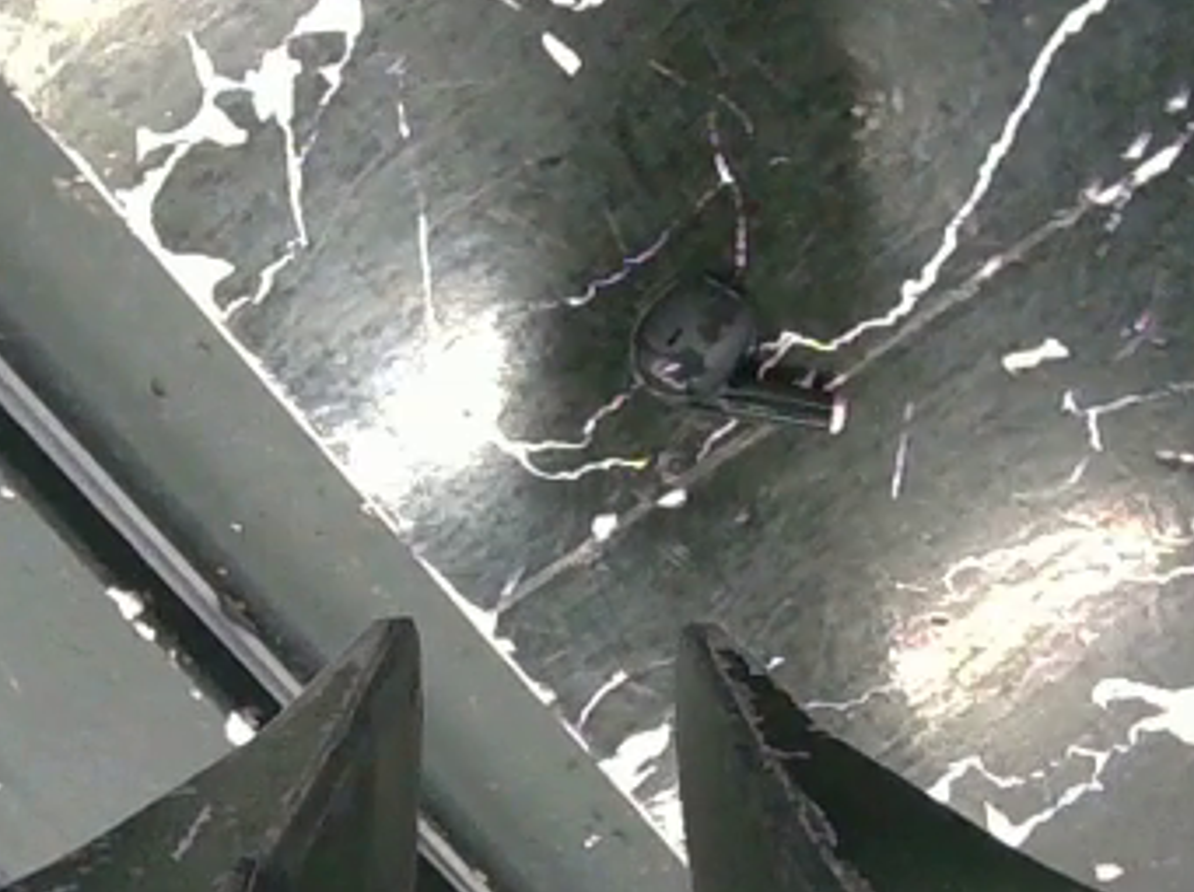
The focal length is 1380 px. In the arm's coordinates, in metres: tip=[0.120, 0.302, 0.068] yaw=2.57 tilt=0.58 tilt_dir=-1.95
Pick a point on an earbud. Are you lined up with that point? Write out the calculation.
Earbud: pixel (723, 355)
Where the gripper would land: (590, 483)
Offset right in the image ≈ 0.020 m
Offset up in the image ≈ 0.021 m
Image right, in the arm's axes = (cos(yaw), sin(yaw)) = (cos(2.57), sin(2.57)) = (-0.841, 0.541)
Image up, in the arm's axes = (-sin(yaw), cos(yaw)) = (-0.541, -0.841)
Move = offset right * image right + offset up * image up = 0.020 * (-0.841, 0.541) + 0.021 * (-0.541, -0.841) = (-0.028, -0.007) m
New position = tip + move = (0.120, 0.302) + (-0.028, -0.007) = (0.092, 0.295) m
Distance to move = sqrt((-0.028)^2 + (-0.007)^2) = 0.029 m
Lined up (within 0.02 m)? 0.029 >= 0.02, so no
